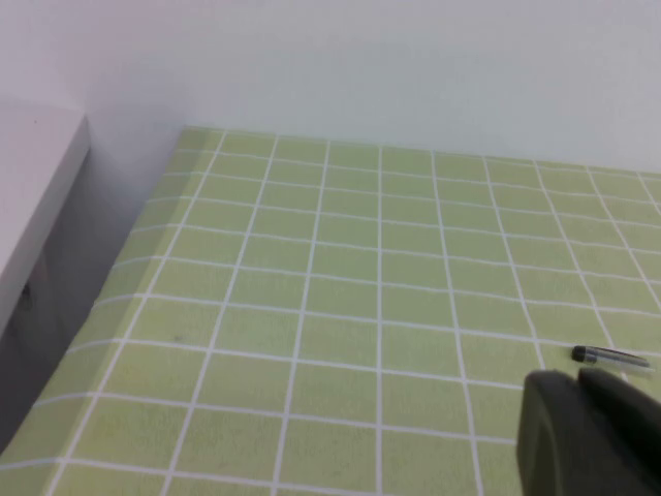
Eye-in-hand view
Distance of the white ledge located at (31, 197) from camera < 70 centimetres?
yes

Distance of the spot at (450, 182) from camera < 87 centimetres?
yes

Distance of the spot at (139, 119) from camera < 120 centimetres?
yes

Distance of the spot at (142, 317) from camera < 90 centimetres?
yes

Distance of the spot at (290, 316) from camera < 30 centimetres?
no

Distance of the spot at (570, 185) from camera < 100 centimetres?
yes

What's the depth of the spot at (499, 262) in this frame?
47 centimetres

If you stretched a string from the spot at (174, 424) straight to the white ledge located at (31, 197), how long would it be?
24 centimetres

